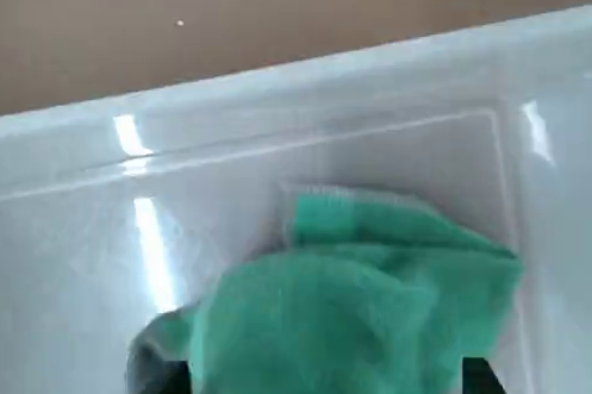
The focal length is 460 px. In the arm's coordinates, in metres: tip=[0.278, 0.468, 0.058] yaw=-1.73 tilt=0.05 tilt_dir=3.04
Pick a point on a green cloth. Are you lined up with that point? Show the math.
Green cloth: at (324, 348)
Where the gripper would land: (331, 361)
Error right in the image ≈ -0.003 m
Error up in the image ≈ 0.005 m
Image right, in the arm's axes = (cos(yaw), sin(yaw)) = (cos(-1.73), sin(-1.73)) = (-0.159, -0.987)
Image up, in the arm's axes = (-sin(yaw), cos(yaw)) = (0.987, -0.159)
Move = error right × image right + error up × image up = -0.003 × (-0.159, -0.987) + 0.005 × (0.987, -0.159) = (0.005, 0.002) m
Goal = tip + move = (0.278, 0.468) + (0.005, 0.002) = (0.283, 0.470) m
Length of the move = √(0.005² + 0.002²) = 0.005 m
Lined up (within 0.02 m)? 0.005 < 0.02, so yes
